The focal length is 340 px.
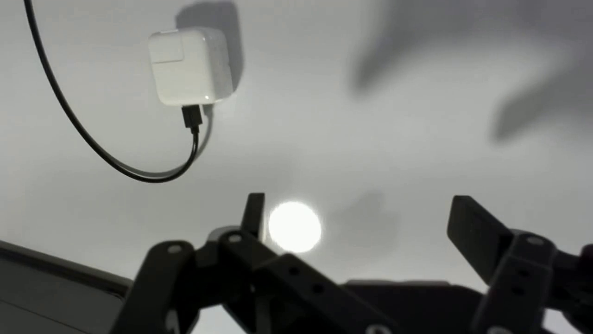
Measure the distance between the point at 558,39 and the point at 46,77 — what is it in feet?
1.176

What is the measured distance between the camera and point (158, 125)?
264 millimetres

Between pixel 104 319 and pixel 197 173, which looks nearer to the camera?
pixel 197 173

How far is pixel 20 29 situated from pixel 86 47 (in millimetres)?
67

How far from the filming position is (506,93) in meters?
0.185

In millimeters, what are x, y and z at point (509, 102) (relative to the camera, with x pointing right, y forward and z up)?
(115, 185, 36)

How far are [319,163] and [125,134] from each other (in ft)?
0.536

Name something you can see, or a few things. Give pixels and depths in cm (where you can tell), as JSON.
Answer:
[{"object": "flat dark slab", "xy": [46, 296], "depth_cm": 37.0}, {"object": "block", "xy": [185, 67], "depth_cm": 20.9}, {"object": "cable", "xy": [69, 111]}]

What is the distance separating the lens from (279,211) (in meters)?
0.255

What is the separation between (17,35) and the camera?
278 mm

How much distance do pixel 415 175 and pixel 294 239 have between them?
101 mm

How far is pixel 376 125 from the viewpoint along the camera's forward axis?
0.696 ft

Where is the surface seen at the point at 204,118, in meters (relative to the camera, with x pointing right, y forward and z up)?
(-0.068, 0.249, 0.037)

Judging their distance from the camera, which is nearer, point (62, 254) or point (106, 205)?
point (106, 205)

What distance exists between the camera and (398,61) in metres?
0.196

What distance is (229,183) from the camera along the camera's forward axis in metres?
0.261

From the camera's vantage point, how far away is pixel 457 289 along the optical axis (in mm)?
95

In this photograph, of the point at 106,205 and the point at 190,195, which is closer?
the point at 190,195
